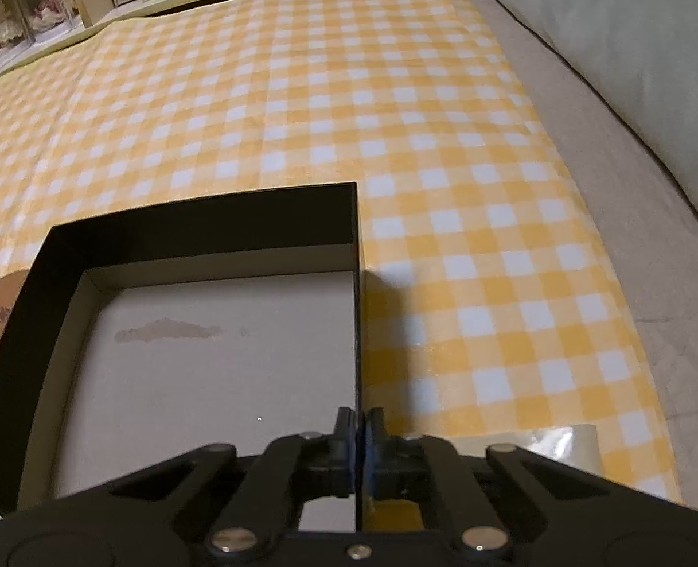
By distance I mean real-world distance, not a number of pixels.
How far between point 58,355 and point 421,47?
1.437 feet

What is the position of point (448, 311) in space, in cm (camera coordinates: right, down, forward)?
(5.7, 1.6, 23.8)

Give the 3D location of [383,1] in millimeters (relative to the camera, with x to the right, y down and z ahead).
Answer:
(43, -379, 480)

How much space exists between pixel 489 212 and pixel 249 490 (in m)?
0.253

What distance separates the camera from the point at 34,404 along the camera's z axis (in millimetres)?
192

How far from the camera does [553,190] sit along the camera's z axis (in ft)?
0.935

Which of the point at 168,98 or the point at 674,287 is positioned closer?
the point at 674,287

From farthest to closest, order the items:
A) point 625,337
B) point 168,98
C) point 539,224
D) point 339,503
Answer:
point 168,98 > point 539,224 > point 625,337 > point 339,503

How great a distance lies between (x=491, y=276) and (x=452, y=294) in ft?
0.093

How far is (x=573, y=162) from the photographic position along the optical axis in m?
0.310

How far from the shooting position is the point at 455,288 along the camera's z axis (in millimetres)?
246

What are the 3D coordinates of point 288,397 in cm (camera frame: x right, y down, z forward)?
(-3.2, 5.9, 21.4)

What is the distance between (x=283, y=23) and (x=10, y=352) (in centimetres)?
46.6

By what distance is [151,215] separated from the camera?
221 millimetres

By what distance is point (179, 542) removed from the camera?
0.051 m

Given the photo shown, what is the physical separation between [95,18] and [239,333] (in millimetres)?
685

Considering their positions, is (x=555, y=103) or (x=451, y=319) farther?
(x=555, y=103)

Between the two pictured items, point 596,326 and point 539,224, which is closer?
point 596,326

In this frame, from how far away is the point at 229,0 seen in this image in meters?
0.526

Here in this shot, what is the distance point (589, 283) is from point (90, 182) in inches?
16.69

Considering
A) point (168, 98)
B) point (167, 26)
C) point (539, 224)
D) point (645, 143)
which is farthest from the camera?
point (167, 26)

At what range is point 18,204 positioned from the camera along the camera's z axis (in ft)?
1.129

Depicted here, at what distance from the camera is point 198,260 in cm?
24.9
